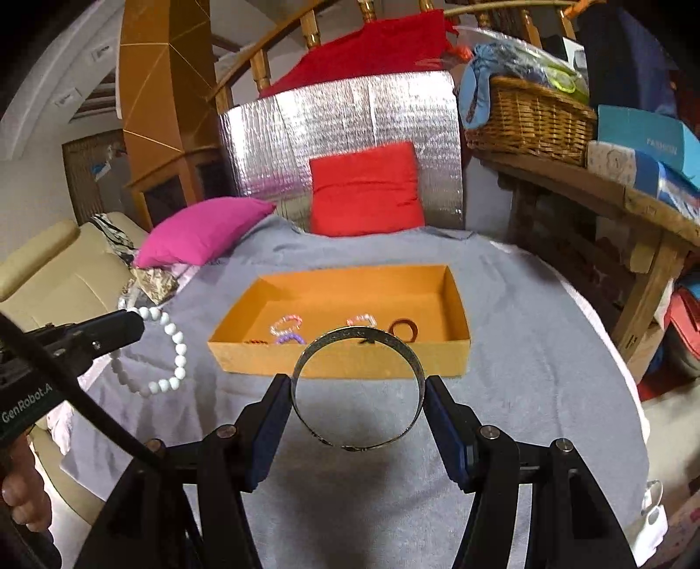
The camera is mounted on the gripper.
Operator: Say whether the surface at x=310, y=322 is located less than 100 cm from the camera that shot this.
1. Yes
2. No
Robot: 1
Operator: Which is farther from the spot the photo was taken from, the surface at x=420, y=274 or the surface at x=222, y=299?
1. the surface at x=222, y=299
2. the surface at x=420, y=274
Robot: 1
Operator: Now find how far the surface at x=267, y=127 is from the surface at x=420, y=274.
1. 149 cm
2. 95 cm
Robot: 2
Operator: Not the pixel distance, the real one: how far is the surface at x=522, y=432 from the surface at x=519, y=300?
1. 19 cm
2. 14 cm
3. 27 cm
Robot: 3
Operator: From the camera's point of view, which is nearer: the surface at x=267, y=127 or the surface at x=323, y=283?
1. the surface at x=323, y=283
2. the surface at x=267, y=127
Robot: 1
Operator: Find the distance between the surface at x=522, y=432 and the camera.
1. 4 cm
2. 7 cm
3. 24 cm
4. 13 cm
Robot: 3
Operator: Now find how far the surface at x=323, y=283 is from the surface at x=222, y=299.
1. 28 cm
2. 46 cm
Robot: 1
